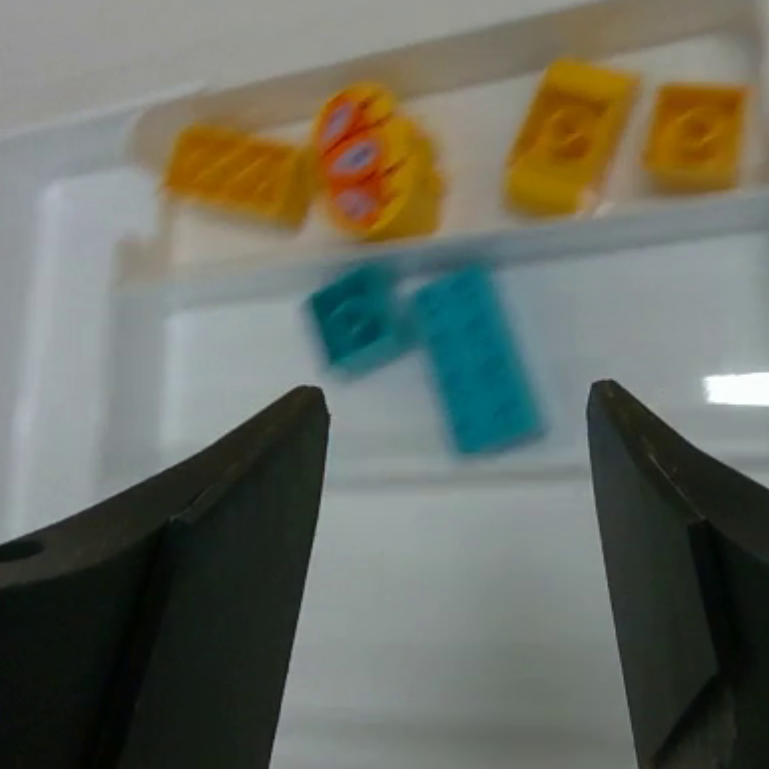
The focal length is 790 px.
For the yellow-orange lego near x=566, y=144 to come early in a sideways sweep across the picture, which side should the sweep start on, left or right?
right
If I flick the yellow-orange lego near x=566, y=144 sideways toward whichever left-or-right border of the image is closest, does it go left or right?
right
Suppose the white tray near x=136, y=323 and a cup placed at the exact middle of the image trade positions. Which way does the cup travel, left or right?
left
